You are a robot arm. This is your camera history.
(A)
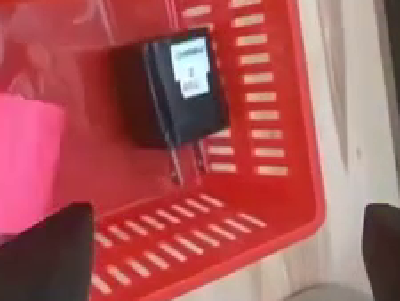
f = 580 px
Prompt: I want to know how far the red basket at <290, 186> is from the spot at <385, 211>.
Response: 11.2 centimetres

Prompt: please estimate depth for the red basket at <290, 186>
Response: 21.5 centimetres

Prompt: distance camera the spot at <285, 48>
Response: 20.3 centimetres

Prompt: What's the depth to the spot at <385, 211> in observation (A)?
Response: 10.3 centimetres

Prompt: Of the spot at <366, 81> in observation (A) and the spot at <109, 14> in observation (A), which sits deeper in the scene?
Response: the spot at <366, 81> in observation (A)

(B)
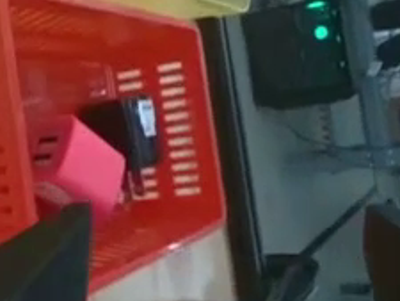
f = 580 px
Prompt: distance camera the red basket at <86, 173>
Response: 25.3 centimetres

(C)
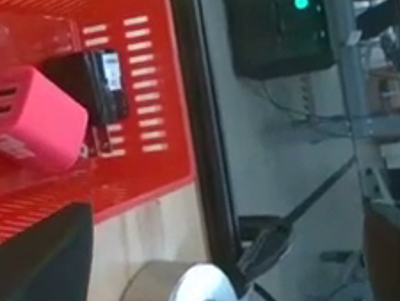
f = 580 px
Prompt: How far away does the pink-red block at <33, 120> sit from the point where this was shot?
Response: 23.7 centimetres

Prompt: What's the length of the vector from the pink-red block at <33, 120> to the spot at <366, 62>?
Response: 282.9 centimetres

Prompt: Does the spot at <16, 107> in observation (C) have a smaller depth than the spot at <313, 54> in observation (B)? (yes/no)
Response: yes

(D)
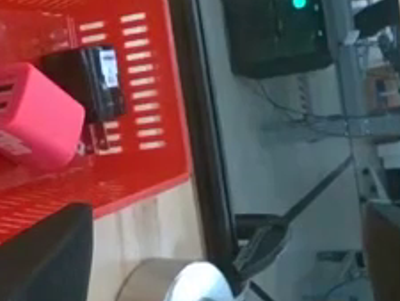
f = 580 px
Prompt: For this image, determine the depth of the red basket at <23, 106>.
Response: 23.4 centimetres

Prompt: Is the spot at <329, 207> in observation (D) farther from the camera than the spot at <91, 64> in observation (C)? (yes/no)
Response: yes

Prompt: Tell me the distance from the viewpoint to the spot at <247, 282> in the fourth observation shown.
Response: 46.4 centimetres

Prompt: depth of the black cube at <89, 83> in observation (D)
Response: 28.3 centimetres

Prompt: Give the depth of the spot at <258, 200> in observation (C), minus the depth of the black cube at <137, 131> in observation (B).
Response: 262.9 centimetres

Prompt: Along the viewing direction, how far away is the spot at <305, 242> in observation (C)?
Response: 351.1 centimetres

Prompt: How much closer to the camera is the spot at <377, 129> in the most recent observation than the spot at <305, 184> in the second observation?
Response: 46.9 centimetres

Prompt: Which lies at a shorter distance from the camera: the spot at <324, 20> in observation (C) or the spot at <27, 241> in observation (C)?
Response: the spot at <27, 241> in observation (C)

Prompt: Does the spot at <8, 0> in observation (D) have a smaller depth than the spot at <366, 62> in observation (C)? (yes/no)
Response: yes

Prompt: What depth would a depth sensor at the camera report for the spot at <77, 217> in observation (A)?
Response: 9.6 centimetres

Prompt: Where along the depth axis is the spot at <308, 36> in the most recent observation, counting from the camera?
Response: 266.0 centimetres

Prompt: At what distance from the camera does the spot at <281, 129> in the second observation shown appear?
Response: 310.5 centimetres

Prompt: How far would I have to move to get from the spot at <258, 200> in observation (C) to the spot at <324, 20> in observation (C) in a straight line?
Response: 93.0 centimetres

